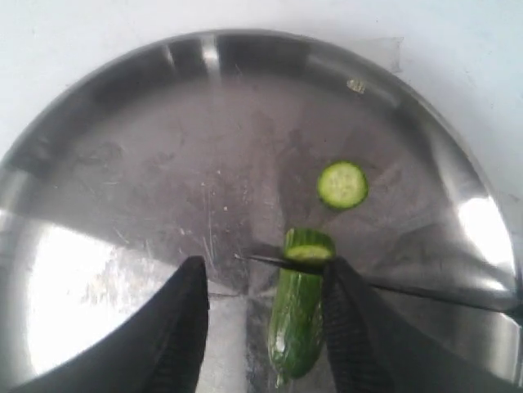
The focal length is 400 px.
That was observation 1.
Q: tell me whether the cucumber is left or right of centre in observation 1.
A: Right.
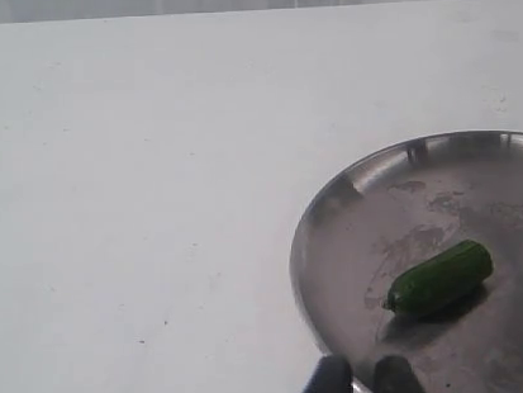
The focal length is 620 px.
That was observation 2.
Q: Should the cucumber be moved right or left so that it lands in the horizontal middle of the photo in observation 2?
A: Left.
